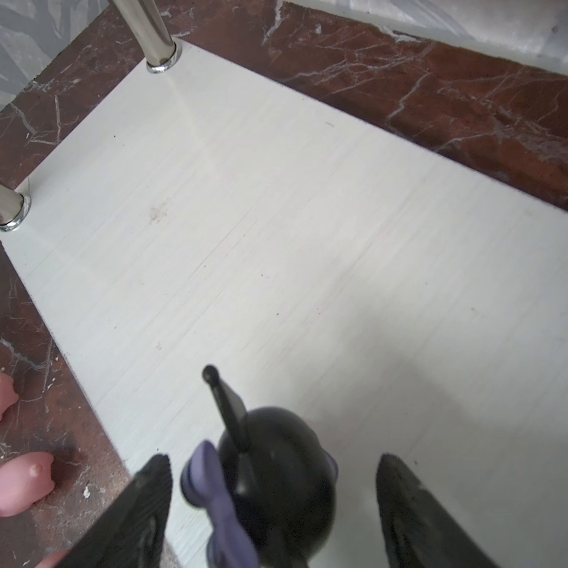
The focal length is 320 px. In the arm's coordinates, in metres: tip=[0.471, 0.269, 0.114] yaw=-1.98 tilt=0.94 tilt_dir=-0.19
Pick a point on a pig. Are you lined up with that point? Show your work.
Pig: pixel (18, 482)
Spot straight below the gripper: (265, 469)
Error right in the picture ≈ -0.189 m
Error up in the picture ≈ -0.012 m
Picture right, in the arm's axes = (cos(yaw), sin(yaw)) = (cos(-1.98), sin(-1.98)) = (-0.398, -0.917)
Picture up, in the arm's axes = (-sin(yaw), cos(yaw)) = (0.917, -0.398)
Move = error right × picture right + error up × picture up = -0.189 × (-0.398, -0.917) + (-0.012) × (0.917, -0.398) = (0.064, 0.178) m
Target = tip + move = (0.471, 0.269) + (0.064, 0.178) = (0.535, 0.447) m
Length of the move = √(0.064² + 0.178²) = 0.189 m
Lined up (within 0.02 m)? 0.189 ≥ 0.02, so no
